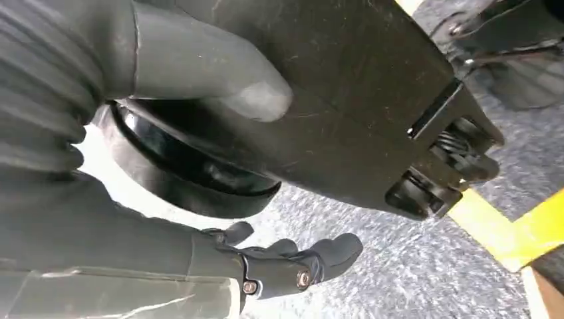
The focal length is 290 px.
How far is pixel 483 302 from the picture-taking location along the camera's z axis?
618 mm

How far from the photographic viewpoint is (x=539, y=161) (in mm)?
570
